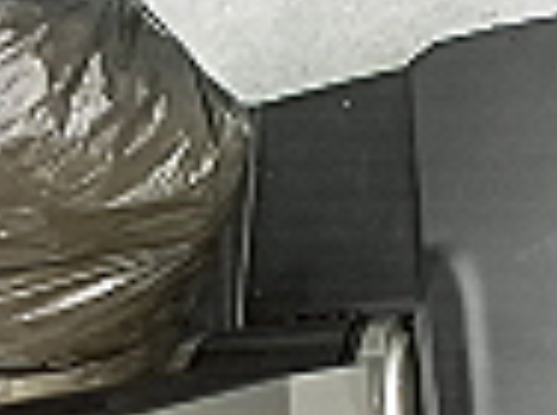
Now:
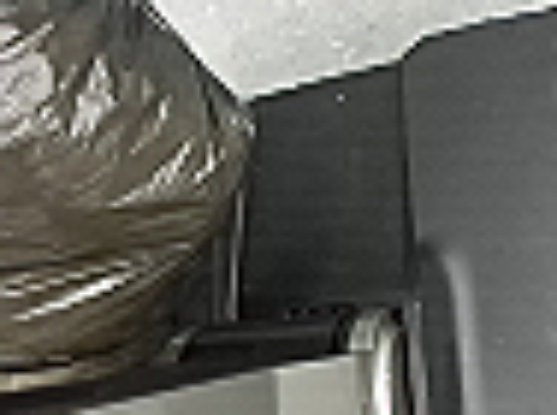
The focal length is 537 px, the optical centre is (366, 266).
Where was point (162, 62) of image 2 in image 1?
[158, 64]
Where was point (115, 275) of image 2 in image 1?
[117, 275]
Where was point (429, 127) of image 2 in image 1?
[433, 131]
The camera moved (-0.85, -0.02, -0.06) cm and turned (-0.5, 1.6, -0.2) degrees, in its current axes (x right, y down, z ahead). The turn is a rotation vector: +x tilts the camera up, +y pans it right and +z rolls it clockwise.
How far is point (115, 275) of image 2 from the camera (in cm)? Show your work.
Same point in image 1: (117, 275)
Lens distortion: small
Corrected for the turn = (117, 275) rotated by (0.5, -1.6, 0.2) degrees = (99, 269)
Shift in x = 99 − 115 = -16 px
Pixels from centre = 99 − 366 = -267 px
Depth = (focal length × move right − pixels from centre × move ahead) ÷ shift = (537 × (-0.85) − (-267) × (-0.06)) ÷ (-16) = (-456.45 − 16.02) ÷ (-16) = -472.47 ÷ (-16) = 29.5 cm
